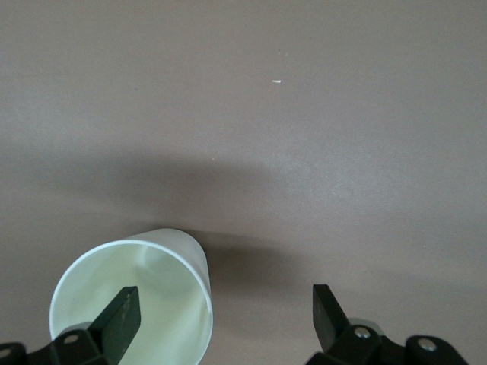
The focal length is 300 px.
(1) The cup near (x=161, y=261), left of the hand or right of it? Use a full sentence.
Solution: The lateral correction needed for the cup near (x=161, y=261) is to the left.
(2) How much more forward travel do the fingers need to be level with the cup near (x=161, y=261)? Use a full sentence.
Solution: To be level with the cup near (x=161, y=261), the gripper must still advance 0.056 m.
